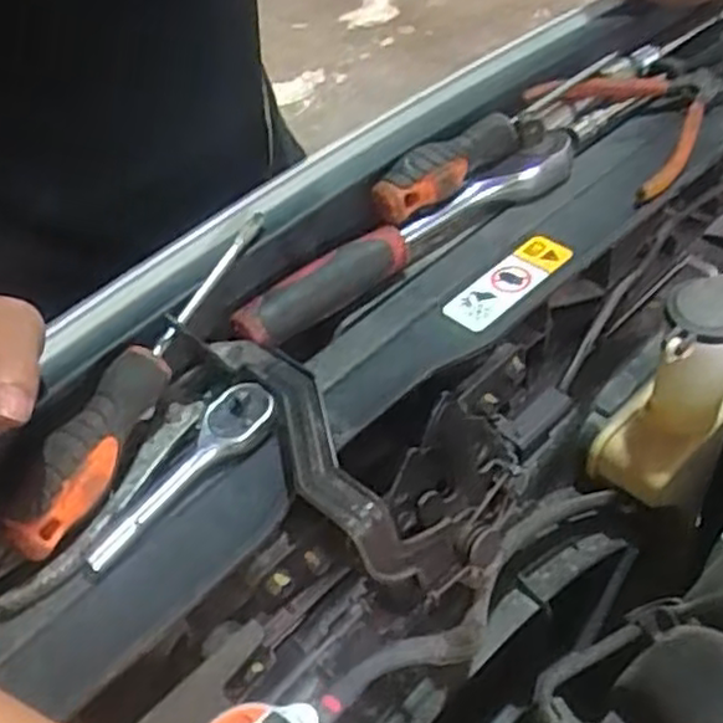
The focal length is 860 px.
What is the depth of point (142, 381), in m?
0.387
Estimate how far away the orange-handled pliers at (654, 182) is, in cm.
51.1
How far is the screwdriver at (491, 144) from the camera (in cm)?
49.6
